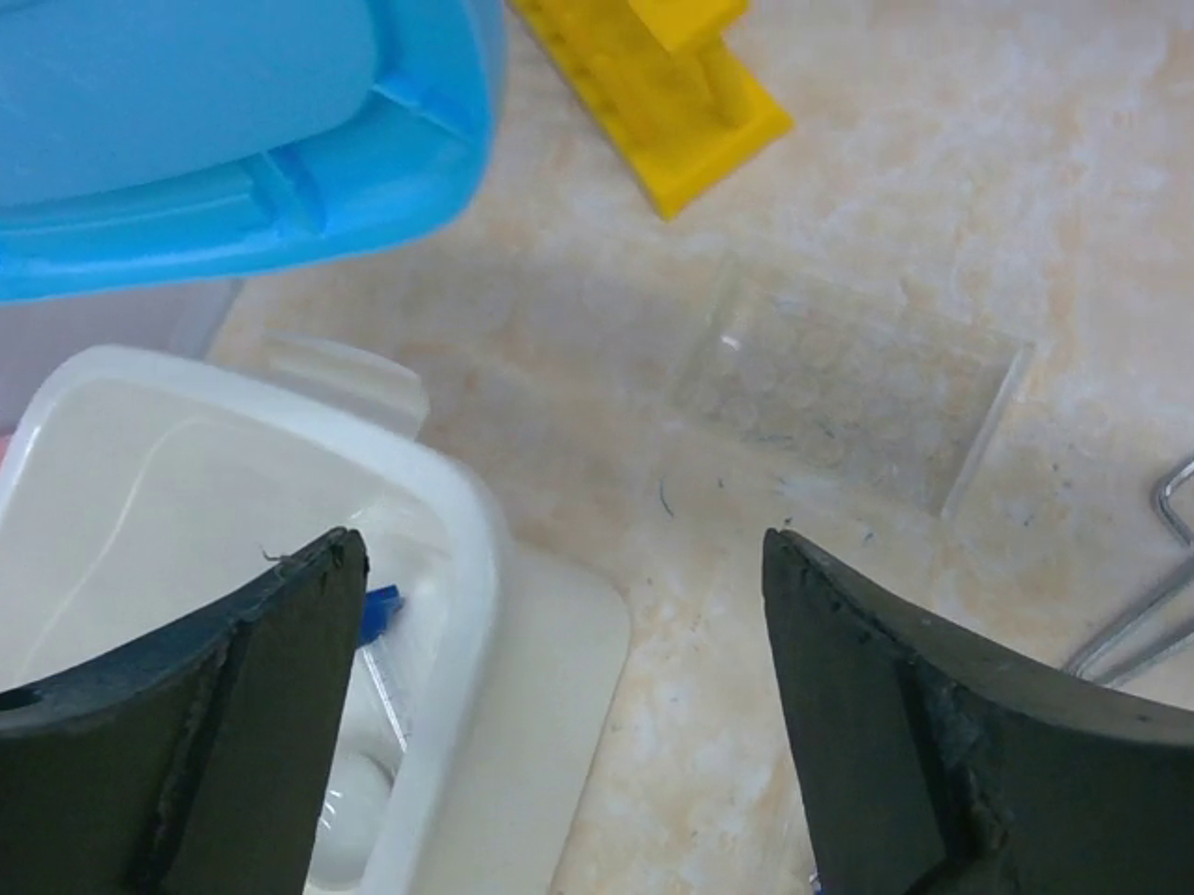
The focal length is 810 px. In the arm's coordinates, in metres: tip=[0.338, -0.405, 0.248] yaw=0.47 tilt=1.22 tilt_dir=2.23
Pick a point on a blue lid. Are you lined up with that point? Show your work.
Blue lid: pixel (23, 148)
Spot straight below the gripper: (804, 635)
Offset right in the picture ≈ -0.114 m
Offset up in the picture ≈ 0.095 m
Picture right, in the arm's axes = (cos(yaw), sin(yaw)) = (cos(0.47), sin(0.47)) = (0.892, 0.453)
Picture up, in the arm's axes = (-sin(yaw), cos(yaw)) = (-0.453, 0.892)
Move = offset right · picture right + offset up · picture up = -0.114 · (0.892, 0.453) + 0.095 · (-0.453, 0.892) = (-0.145, 0.033) m
Target = tip + move = (0.338, -0.405) + (-0.145, 0.033) = (0.193, -0.372) m
Length of the move = √((-0.145)² + 0.033²) = 0.149 m
Lined up (within 0.02 m)? 0.149 ≥ 0.02, so no
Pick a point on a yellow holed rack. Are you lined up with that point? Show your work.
Yellow holed rack: pixel (689, 116)
Spot straight below the gripper: (804, 635)
Offset right in the picture ≈ -0.031 m
Offset up in the picture ≈ 0.260 m
Picture right, in the arm's axes = (cos(yaw), sin(yaw)) = (cos(0.47), sin(0.47)) = (0.892, 0.453)
Picture up, in the arm's axes = (-sin(yaw), cos(yaw)) = (-0.453, 0.892)
Move = offset right · picture right + offset up · picture up = -0.031 · (0.892, 0.453) + 0.260 · (-0.453, 0.892) = (-0.145, 0.218) m
Target = tip + move = (0.338, -0.405) + (-0.145, 0.218) = (0.193, -0.187) m
Length of the move = √((-0.145)² + 0.218²) = 0.262 m
Lined up (within 0.02 m)? 0.262 ≥ 0.02, so no
